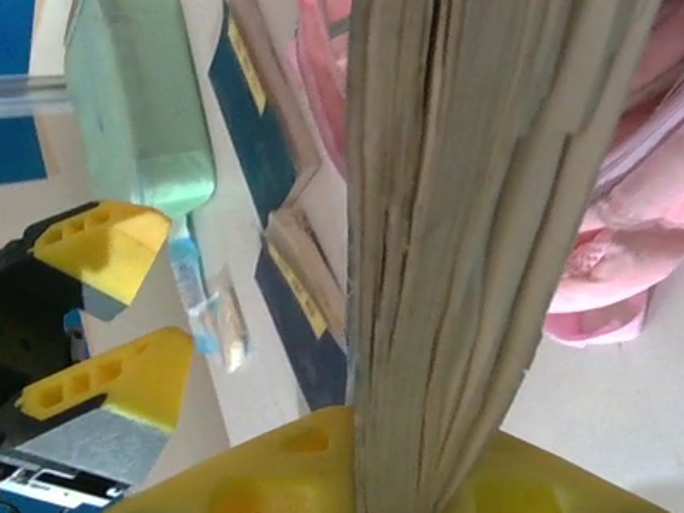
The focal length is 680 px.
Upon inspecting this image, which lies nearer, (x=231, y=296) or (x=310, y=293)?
(x=310, y=293)

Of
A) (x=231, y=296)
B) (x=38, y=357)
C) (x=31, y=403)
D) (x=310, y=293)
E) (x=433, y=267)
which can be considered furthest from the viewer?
(x=231, y=296)

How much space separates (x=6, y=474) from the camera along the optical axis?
288 mm

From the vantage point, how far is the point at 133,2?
0.720 m

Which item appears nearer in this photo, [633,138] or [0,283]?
[633,138]

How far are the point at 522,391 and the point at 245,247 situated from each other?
393 millimetres

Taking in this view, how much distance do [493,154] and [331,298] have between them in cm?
49.3

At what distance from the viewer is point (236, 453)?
81 mm

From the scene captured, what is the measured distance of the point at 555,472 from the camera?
0.243ft

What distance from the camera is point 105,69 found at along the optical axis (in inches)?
28.48

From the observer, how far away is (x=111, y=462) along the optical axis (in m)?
0.279

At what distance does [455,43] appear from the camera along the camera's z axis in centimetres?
5.7

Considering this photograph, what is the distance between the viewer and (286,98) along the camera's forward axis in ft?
1.803

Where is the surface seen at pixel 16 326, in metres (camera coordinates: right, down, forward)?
(-0.150, 0.032, 0.323)

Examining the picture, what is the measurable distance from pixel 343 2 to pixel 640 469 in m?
0.284

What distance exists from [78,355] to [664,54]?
0.301m

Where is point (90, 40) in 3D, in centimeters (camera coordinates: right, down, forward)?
(-28.2, -24.3, 75.6)

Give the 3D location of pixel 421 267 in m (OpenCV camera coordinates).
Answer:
(0.007, 0.001, 0.063)

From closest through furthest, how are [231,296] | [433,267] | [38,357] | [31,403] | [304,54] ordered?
[433,267]
[31,403]
[38,357]
[304,54]
[231,296]

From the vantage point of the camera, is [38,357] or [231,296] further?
[231,296]

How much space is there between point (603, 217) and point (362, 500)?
0.193 meters

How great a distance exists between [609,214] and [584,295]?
0.043 m

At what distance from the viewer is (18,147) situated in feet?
3.088
